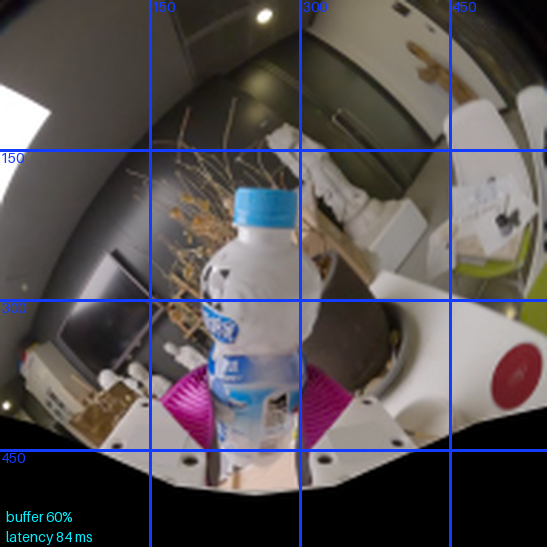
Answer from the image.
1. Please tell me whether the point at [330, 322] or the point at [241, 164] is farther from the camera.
The point at [241, 164], it's more distant.
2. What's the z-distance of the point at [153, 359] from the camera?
The depth is 2.48 meters.
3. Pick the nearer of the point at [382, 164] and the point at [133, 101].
The point at [133, 101] is nearer.
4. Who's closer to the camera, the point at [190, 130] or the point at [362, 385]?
Closer: the point at [362, 385]
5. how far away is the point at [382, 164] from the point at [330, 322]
roughly 3.12 meters
